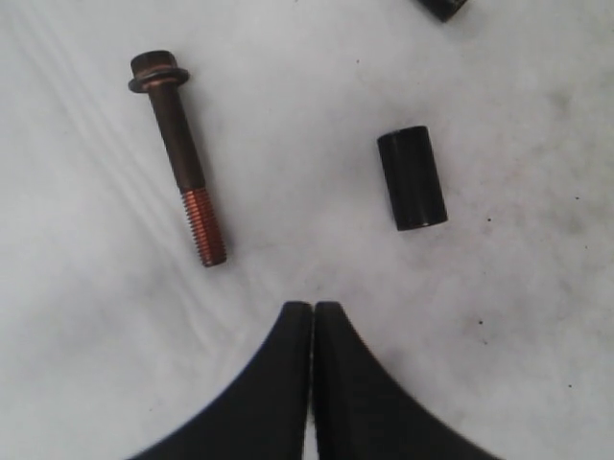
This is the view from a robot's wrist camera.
how long is the black sleeve at pixel (413, 178) Approx. 3.4 centimetres
The black sleeve at pixel (413, 178): how wide? Approx. 1.7 centimetres
how far apart the black sleeve at pixel (413, 178) and the lone bolt at pixel (179, 158) Approx. 8.0 centimetres
